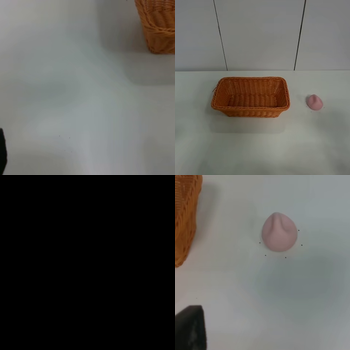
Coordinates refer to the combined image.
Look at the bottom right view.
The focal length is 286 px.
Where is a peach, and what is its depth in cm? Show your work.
Pixel: (279, 232)
Edges: (266, 220), (292, 246)
Size in pixels = √((292 - 266)² + (246 - 220)²) = 37 px
Real size ≈ 6.3 cm
Distance = focal length × real size / size in pixels = 286 × 6.3 / 37 = 48.7 cm
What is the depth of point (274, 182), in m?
0.636
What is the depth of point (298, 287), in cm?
45.0
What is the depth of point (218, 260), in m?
0.490
